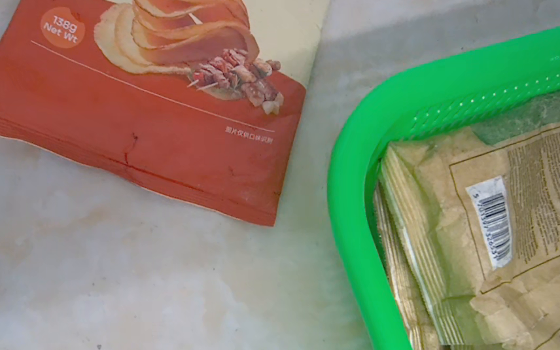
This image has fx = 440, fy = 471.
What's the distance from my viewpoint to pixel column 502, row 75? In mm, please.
Approximately 235 mm.

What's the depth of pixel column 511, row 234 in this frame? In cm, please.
Looks like 24.1 cm.

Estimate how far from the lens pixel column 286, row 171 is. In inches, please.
Somewhere near 11.5 in.

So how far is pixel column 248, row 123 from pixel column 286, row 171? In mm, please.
I'd say 39 mm.

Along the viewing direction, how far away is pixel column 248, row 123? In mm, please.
About 285 mm.

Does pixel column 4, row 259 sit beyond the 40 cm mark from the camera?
No

